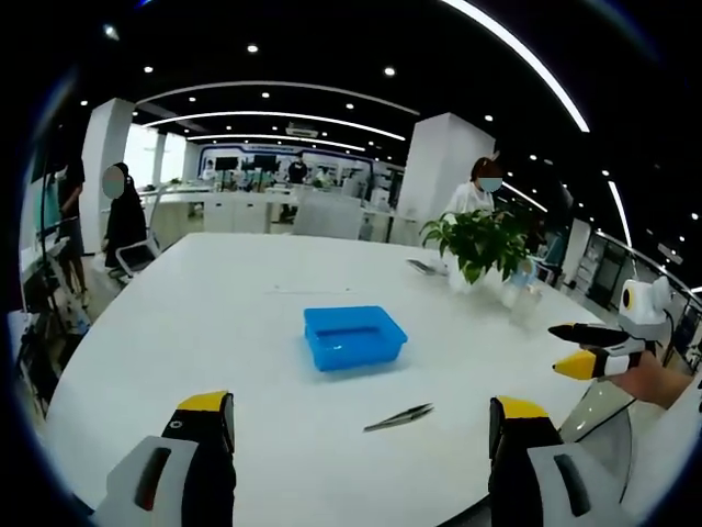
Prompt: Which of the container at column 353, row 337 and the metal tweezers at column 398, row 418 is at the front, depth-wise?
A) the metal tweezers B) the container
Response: A

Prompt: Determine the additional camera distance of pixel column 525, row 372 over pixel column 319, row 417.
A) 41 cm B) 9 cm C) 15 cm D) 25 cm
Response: C

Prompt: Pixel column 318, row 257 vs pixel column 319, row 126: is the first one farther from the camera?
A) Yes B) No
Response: B

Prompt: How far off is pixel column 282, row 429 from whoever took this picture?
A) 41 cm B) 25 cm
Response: B

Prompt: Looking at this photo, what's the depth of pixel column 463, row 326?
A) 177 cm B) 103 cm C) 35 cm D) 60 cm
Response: D

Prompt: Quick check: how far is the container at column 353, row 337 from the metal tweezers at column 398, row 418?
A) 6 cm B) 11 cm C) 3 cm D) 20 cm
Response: D

